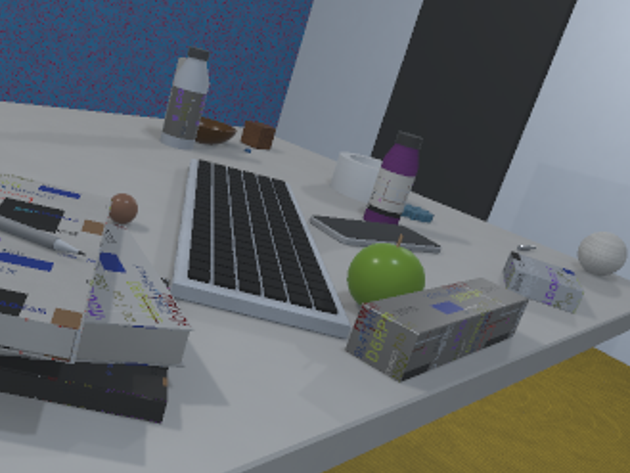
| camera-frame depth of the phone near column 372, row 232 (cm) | 83.0 |
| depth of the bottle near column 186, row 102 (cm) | 98.8 |
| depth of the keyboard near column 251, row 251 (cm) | 59.7 |
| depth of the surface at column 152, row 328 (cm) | 36.1 |
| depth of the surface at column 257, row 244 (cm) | 62.3 |
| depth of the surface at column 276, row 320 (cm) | 51.1 |
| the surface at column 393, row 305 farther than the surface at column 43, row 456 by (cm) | 22.0 |
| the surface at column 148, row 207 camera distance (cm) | 68.9 |
